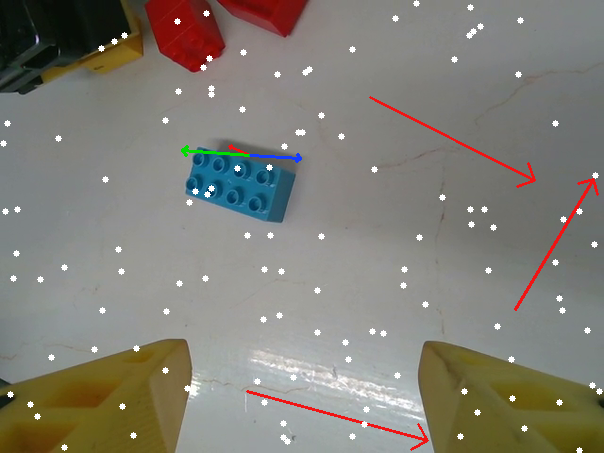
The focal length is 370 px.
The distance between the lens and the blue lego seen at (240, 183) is 220 millimeters.
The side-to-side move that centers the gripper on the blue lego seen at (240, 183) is 38 millimeters to the left.
